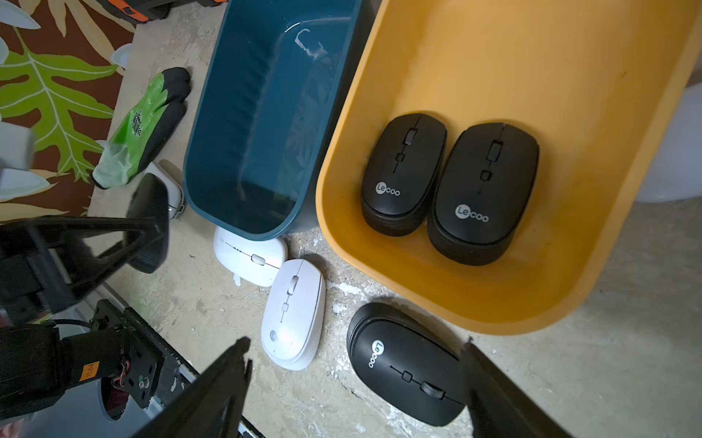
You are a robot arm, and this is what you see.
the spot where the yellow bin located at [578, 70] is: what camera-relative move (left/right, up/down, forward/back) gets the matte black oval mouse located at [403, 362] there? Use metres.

Right: 0.120 m, up: 0.197 m, back: 0.013 m.

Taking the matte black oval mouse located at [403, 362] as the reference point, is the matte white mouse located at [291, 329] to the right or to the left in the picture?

Left.

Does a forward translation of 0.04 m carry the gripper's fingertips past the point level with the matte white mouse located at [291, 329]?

No.

